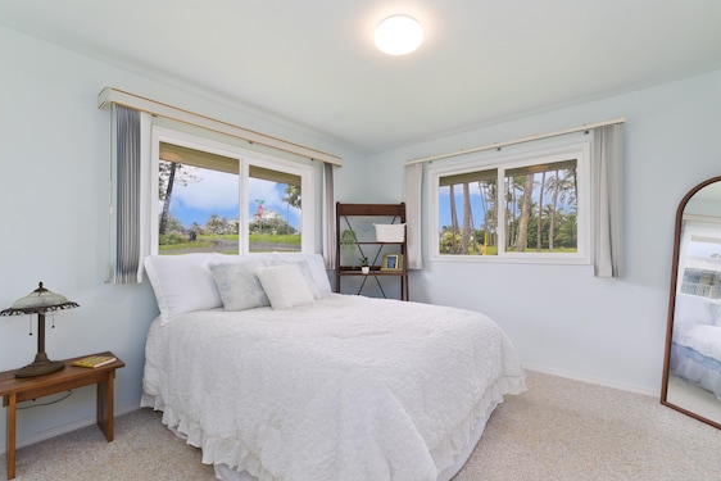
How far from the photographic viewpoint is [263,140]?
10.6 feet

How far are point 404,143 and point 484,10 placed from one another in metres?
2.26

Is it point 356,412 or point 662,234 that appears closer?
point 356,412

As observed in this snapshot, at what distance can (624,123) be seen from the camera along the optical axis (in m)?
2.68

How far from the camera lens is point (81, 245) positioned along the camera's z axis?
2.28m

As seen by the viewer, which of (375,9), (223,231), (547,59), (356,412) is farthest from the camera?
(223,231)

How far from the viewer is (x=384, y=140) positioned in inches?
157

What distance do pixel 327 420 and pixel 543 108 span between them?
126 inches

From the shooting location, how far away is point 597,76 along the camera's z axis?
2.45m

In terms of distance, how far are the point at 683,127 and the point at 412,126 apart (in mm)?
2238

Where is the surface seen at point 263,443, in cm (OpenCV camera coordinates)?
(-42, 89, 142)

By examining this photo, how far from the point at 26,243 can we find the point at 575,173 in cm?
421

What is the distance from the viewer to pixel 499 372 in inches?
84.8

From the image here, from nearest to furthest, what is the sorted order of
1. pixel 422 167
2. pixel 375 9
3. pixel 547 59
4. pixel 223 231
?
pixel 375 9
pixel 547 59
pixel 223 231
pixel 422 167

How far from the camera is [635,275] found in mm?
2608

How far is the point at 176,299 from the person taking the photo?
2.39 meters

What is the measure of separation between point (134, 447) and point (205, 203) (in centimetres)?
191

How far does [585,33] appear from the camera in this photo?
198 cm

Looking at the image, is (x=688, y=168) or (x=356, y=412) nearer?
(x=356, y=412)

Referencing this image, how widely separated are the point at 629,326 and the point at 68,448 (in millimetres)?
4083

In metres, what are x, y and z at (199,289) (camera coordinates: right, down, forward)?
(-1.20, 0.37, 2.51)

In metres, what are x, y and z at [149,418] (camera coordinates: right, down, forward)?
(-1.48, 1.26, 2.33)

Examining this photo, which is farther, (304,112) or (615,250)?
(304,112)
